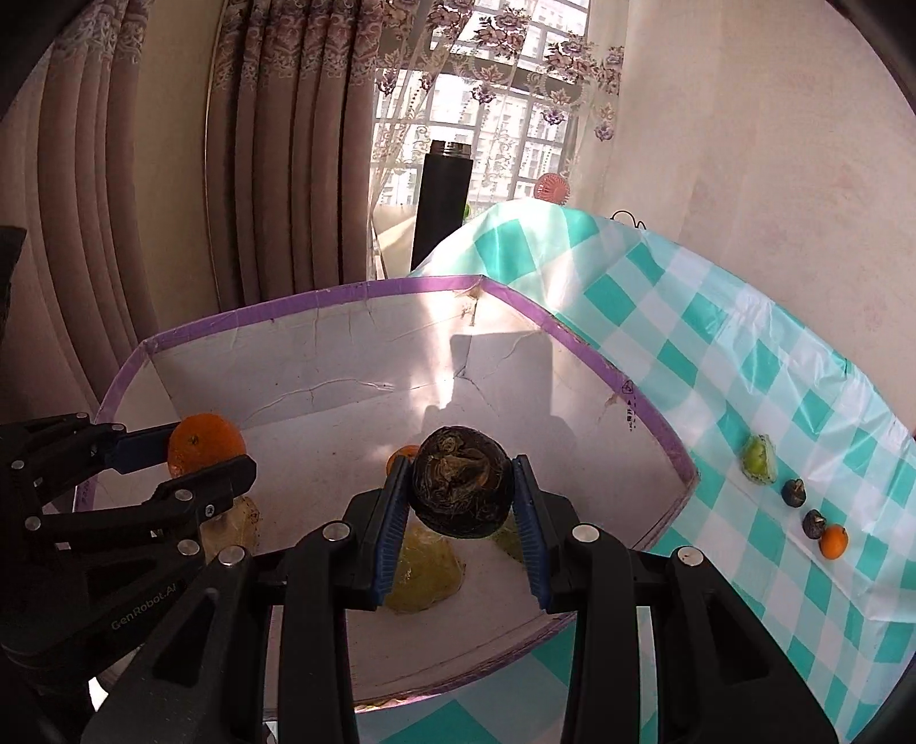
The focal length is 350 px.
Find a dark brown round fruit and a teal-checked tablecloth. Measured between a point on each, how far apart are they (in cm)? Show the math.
Dark brown round fruit: pixel (461, 482), depth ≈ 10.6 cm
Teal-checked tablecloth: pixel (715, 355), depth ≈ 38.7 cm
Offset in the image plane ≈ 35.0 cm
Depth offset = 38.7 - 10.6 = 28.1 cm
Total distance = sqrt(offset in the image plane^2 + depth offset^2) = sqrt(35.0^2 + 28.1^2) = 44.9 cm
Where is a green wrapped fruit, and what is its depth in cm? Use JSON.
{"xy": [758, 458], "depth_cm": 28.4}
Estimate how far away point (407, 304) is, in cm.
29.3
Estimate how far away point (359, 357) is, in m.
0.306
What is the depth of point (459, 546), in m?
0.232
